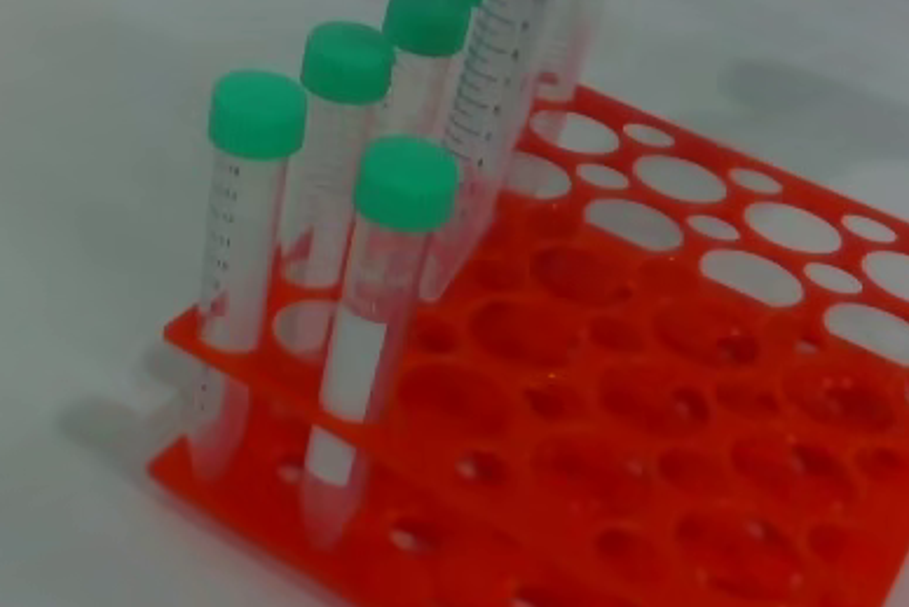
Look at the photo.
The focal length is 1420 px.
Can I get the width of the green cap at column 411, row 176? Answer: 1.9 cm
